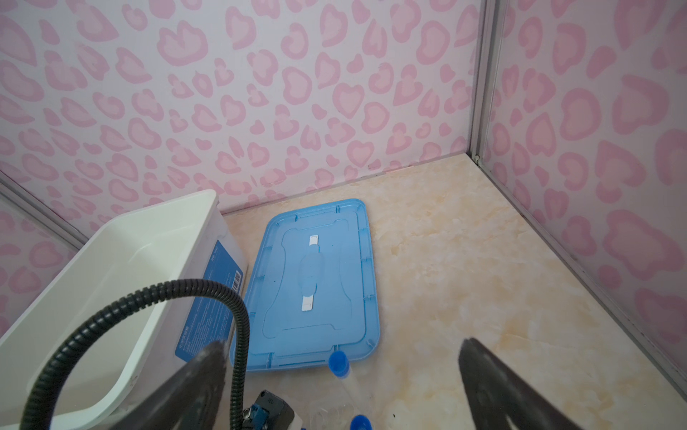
Tell me how much farther the gripper must advance to line up with the blue lid near <311, 291>. Measure in mm.
Answer: Around 270mm forward.
Left or right of the gripper: the blue lid near <311, 291>?
Answer: Left for the blue lid near <311, 291>.
